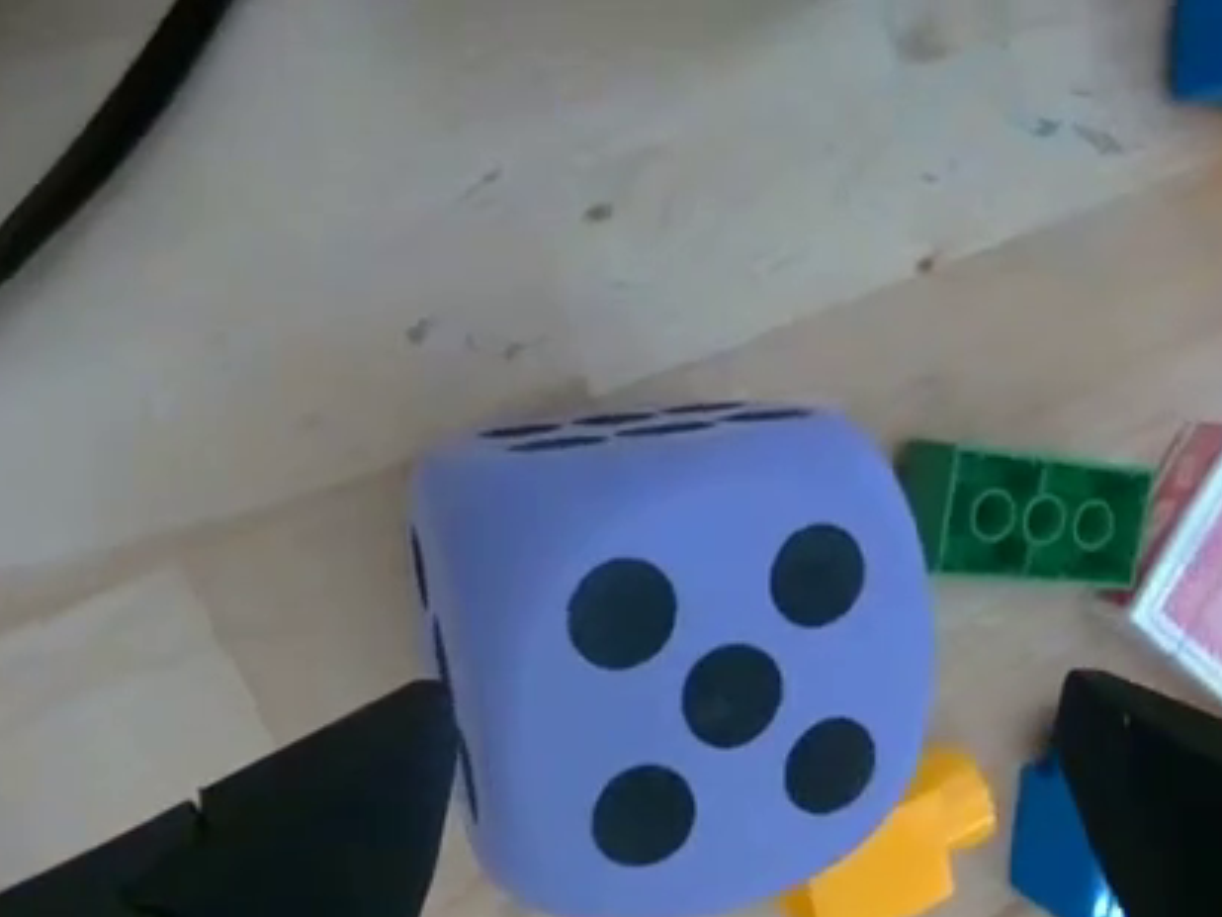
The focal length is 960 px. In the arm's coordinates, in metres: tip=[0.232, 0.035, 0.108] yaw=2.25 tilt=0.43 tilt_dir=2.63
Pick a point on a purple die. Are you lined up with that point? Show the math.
Purple die: at (686, 663)
Spot straight below the gripper: (639, 628)
Offset right in the image ≈ 0.007 m
Offset up in the image ≈ -0.007 m
Image right, in the arm's axes = (cos(yaw), sin(yaw)) = (cos(2.25), sin(2.25)) = (-0.628, 0.778)
Image up, in the arm's axes = (-sin(yaw), cos(yaw)) = (-0.778, -0.628)
Move = offset right · image right + offset up · image up = 0.007 · (-0.628, 0.778) + (-0.007) · (-0.778, -0.628) = (0.001, 0.010) m
New position = tip + move = (0.232, 0.035) + (0.001, 0.010) = (0.233, 0.045) m
Length of the move = √(0.001² + 0.010²) = 0.010 m
Lined up (within 0.02 m)? 0.010 < 0.02, so yes
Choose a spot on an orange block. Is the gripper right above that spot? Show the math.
Orange block: at (897, 856)
Spot straight below the gripper: (639, 628)
Offset right in the image ≈ 0.081 m
Offset up in the image ≈ -0.077 m
Image right, in the arm's axes = (cos(yaw), sin(yaw)) = (cos(2.25), sin(2.25)) = (-0.628, 0.778)
Image up, in the arm's axes = (-sin(yaw), cos(yaw)) = (-0.778, -0.628)
Move = offset right · image right + offset up · image up = 0.081 · (-0.628, 0.778) + (-0.077) · (-0.778, -0.628) = (0.009, 0.111) m
New position = tip + move = (0.232, 0.035) + (0.009, 0.111) = (0.241, 0.146) m
Length of the move = √(0.009² + 0.111²) = 0.111 m
Lined up (within 0.02 m)? 0.111 ≥ 0.02, so no
